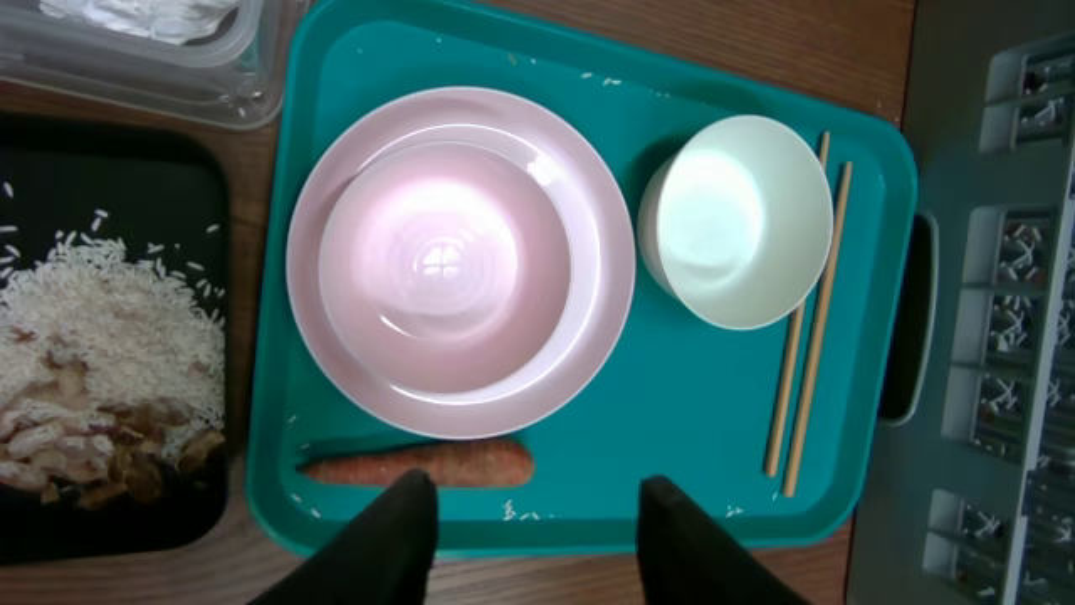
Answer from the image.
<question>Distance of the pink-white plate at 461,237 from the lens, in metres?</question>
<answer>0.300 m from the camera.</answer>
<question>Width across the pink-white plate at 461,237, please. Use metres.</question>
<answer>Best guess: 0.186 m.</answer>
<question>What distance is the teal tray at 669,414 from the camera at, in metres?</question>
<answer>That's 0.361 m.</answer>
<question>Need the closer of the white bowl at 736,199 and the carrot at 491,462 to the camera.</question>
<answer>I'd say the carrot.</answer>
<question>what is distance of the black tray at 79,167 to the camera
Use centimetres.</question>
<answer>It's 24.9 cm away.</answer>
